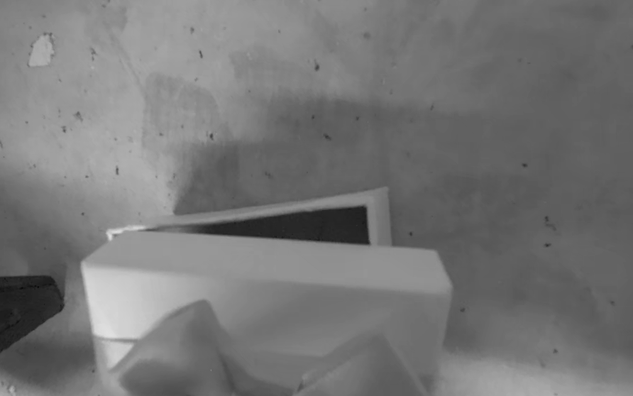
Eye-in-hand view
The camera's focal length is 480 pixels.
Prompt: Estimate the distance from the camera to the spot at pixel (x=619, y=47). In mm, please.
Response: 126 millimeters

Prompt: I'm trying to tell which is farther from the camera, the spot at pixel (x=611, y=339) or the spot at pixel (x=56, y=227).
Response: The spot at pixel (x=56, y=227)

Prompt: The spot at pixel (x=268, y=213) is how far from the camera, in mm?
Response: 148 millimeters

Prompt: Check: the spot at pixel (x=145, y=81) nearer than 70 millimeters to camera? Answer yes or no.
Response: No

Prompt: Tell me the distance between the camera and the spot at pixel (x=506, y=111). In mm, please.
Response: 133 millimeters

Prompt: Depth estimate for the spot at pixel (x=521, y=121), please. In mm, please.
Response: 132 millimeters

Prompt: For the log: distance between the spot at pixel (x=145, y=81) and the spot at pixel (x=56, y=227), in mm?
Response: 62 millimeters

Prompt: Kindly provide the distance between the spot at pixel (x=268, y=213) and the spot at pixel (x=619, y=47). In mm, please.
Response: 100 millimeters

